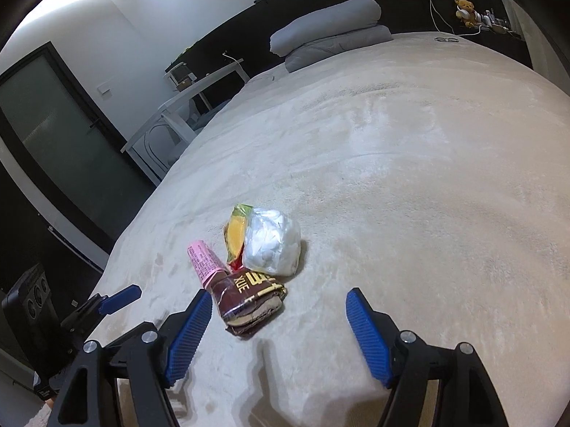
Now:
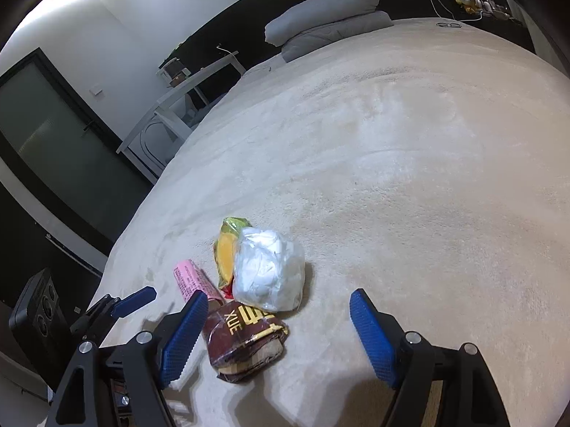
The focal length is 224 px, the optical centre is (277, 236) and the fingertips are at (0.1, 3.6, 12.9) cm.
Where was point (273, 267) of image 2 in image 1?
[276, 235]
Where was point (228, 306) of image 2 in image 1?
[236, 273]
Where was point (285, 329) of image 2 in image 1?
[284, 289]
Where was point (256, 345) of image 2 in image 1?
[260, 300]
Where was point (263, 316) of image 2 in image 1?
[266, 279]
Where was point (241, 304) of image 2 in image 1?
[248, 270]
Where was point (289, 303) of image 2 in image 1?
[288, 267]
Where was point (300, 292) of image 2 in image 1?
[297, 260]
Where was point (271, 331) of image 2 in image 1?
[273, 288]
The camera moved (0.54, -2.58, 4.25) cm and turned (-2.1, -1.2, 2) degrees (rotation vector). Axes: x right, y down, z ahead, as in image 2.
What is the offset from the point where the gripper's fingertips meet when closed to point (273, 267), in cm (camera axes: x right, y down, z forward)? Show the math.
In image 1: (276, 235)
Lens distortion: small
Corrected for the turn = (276, 235) rotated by (2.1, 1.2, -2) degrees = (281, 227)
Shift in y = 227 - 267 = -40 px
Pixels from centre = 227 - 236 = -9 px
Depth = (focal length * move down - pixels from centre * move ahead) / shift = (224 * (-2.58) - (-9) * 4.25) / (-40) = (-577.92 - (-38.25)) / (-40) = -539.67 / (-40) = 13.5 cm
Right of the camera = (x - centre x) * depth / focal length = (273 - 277) * 13.5 / 224 = -0.2 cm
Down from the camera = (y - centre y) * depth / focal length = (267 - 236) * 13.5 / 224 = 1.9 cm
Offset = (right, down, depth) - fingertips = (-0.2, 1.9, 13.5) - (0.1, 3.6, 12.9) = (-0.3, -1.7, 0.6) cm
Is that point where the fingertips would close? maybe
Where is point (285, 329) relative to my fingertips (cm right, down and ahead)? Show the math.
In image 1: (284, 289)
Lens distortion: too large to triangulate
Depth by eye ≈ 14.0 cm
Right of the camera ≈ 0.5 cm
Down from the camera ≈ 6.2 cm
Offset = (right, down, depth) - fingertips = (0.5, 6.2, 14.0) - (0.1, 3.6, 12.9) = (0.4, 2.6, 1.1) cm
Is that point where the fingertips would close? no
